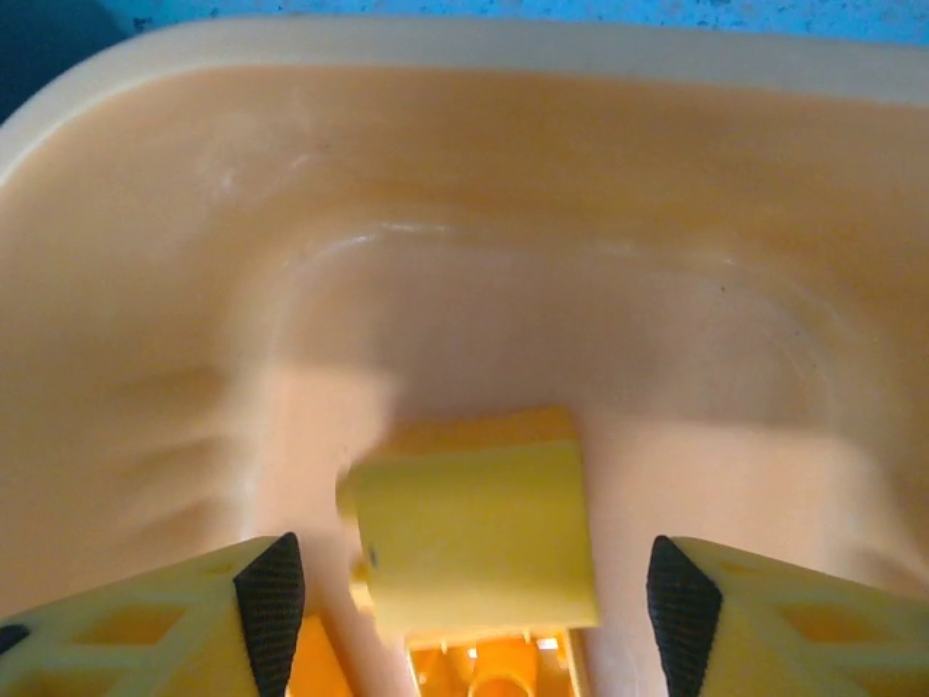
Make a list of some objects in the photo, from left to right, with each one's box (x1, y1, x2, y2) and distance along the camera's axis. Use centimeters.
1. beige plastic bin: [0, 20, 929, 697], 11.2 cm
2. yellow toy block: [338, 408, 598, 697], 9.6 cm

